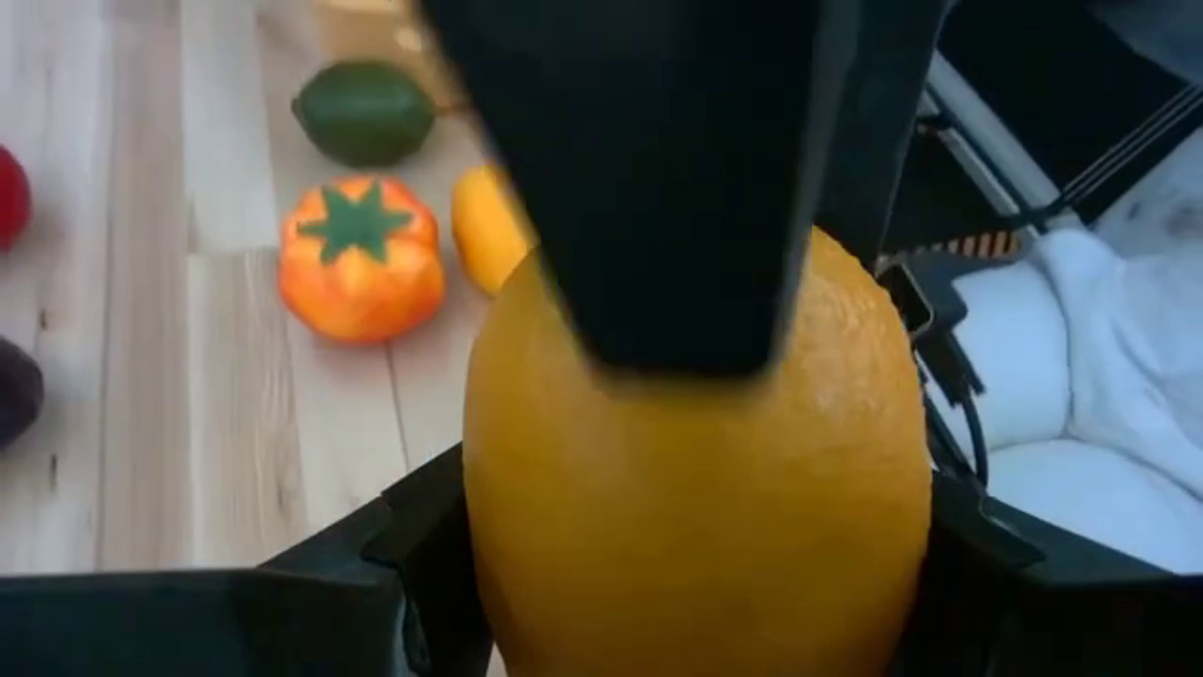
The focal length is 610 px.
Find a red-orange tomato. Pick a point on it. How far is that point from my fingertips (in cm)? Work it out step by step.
Where the fingertips would meet: pixel (664, 451), depth ≈ 11.0 cm
Red-orange tomato: pixel (361, 266), depth ≈ 26.3 cm
Ahead = object depth - fingertip depth = 26.3 - 11.0 = 15.3 cm
Right of the fingertips ≈ -11.7 cm
Down from the fingertips ≈ -5.3 cm
Distance = √(ahead² + right² + down²) = √(15.3² + (-11.7)² + (-5.3)²) = 20.0 cm
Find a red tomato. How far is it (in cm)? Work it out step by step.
Location: (14, 181)
Edges: (15, 158), (15, 239)
Size in the image = 239 - 158 = 81 px
Actual size ≈ 3.7 cm
Distance = focal length · actual size / size in the image = 610 · 3.7 / 81 = 27.9 cm
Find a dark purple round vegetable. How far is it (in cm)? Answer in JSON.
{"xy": [23, 392], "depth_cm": 23.8}
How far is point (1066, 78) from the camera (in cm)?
148.3
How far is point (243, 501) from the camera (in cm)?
26.0
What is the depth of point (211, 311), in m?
0.30
